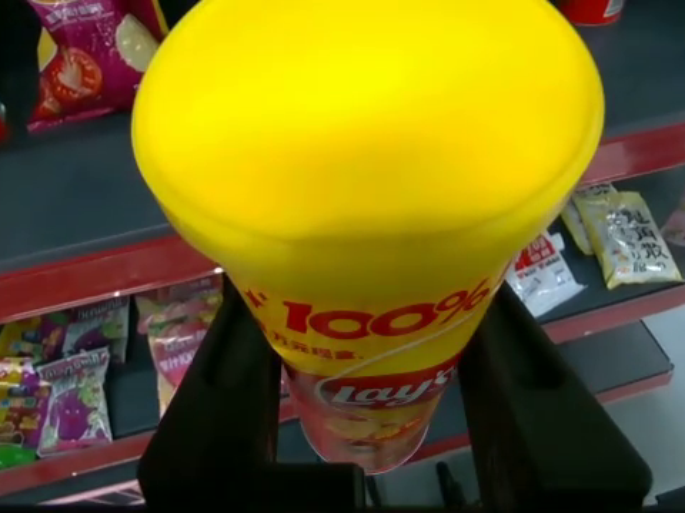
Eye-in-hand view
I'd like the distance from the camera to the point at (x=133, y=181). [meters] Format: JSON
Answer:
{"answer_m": 0.378}
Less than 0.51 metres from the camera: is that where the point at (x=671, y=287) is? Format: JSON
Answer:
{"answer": false}
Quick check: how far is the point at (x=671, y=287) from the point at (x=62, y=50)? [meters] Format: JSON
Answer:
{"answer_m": 0.929}
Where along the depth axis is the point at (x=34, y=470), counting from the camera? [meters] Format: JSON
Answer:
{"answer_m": 0.635}
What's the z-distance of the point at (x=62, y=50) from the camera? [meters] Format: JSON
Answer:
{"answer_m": 0.392}
